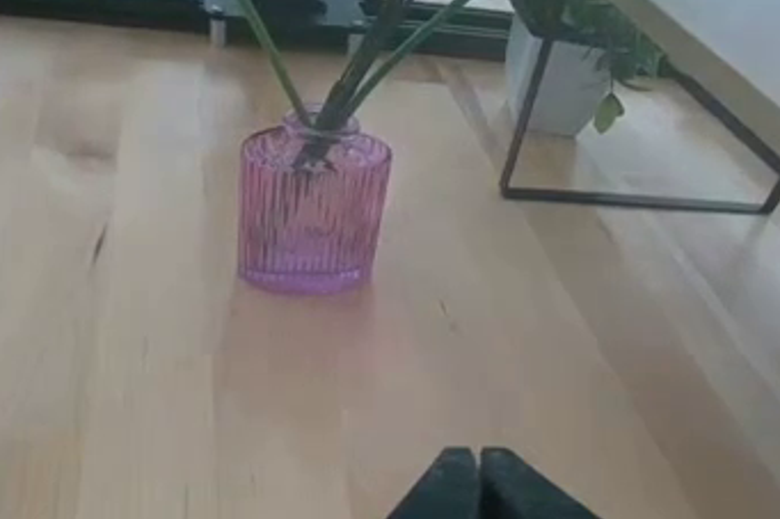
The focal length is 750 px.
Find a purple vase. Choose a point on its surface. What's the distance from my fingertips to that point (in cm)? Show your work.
Where the fingertips would meet: pixel (482, 485), depth ~ 10.9 cm
Purple vase: pixel (314, 172), depth ~ 30.9 cm
Ahead = object depth - fingertip depth = 30.9 - 10.9 = 20.0 cm
Right of the fingertips ~ -5.1 cm
Down from the fingertips ~ -9.6 cm
Total distance = sqrt(ahead**2 + right**2 + down**2) = sqrt(20.0**2 + (-5.1)**2 + (-9.6)**2) = 22.8 cm
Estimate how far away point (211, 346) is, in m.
0.32
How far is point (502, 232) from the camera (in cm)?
43.2
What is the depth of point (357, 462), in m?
0.29
